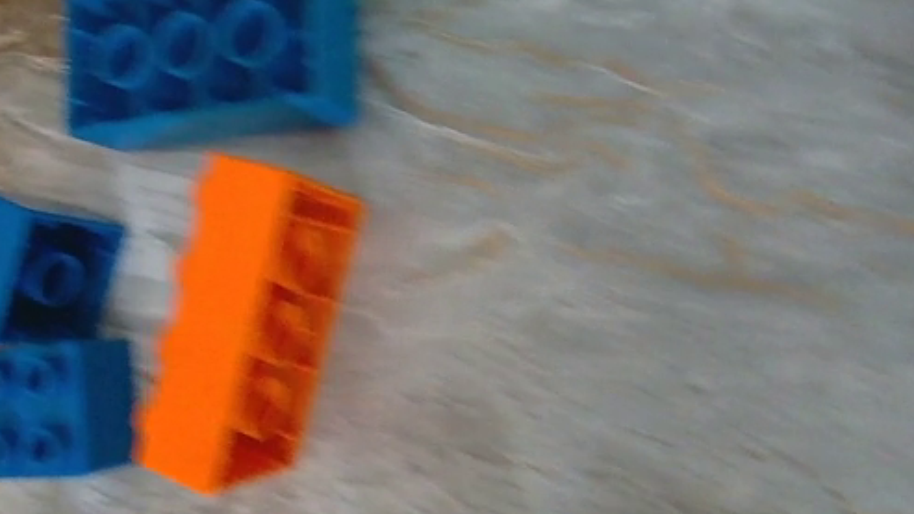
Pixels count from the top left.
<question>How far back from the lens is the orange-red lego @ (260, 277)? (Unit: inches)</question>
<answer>About 5.3 inches.</answer>
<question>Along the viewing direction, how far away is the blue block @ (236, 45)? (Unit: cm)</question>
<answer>About 14.8 centimeters.</answer>
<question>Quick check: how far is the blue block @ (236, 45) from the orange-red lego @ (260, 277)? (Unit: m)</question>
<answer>About 0.051 meters.</answer>
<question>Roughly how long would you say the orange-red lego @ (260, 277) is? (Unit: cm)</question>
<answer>About 6.3 centimeters.</answer>
